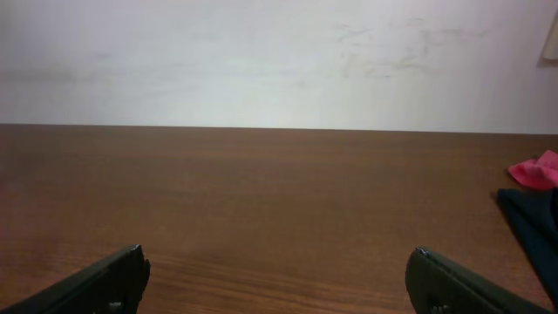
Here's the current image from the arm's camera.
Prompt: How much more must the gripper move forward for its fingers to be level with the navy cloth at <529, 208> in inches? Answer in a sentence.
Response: That'd be 8.4 in.

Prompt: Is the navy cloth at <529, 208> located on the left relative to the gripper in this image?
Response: nope

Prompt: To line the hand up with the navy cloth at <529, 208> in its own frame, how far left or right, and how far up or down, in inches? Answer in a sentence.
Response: The gripper should go 12.0 in to the right and 5.0 in down.

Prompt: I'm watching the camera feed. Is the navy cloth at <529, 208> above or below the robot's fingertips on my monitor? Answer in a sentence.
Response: In the picture, the navy cloth at <529, 208> is above the robot's fingertips.

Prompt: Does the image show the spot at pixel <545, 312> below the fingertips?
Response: Yep.

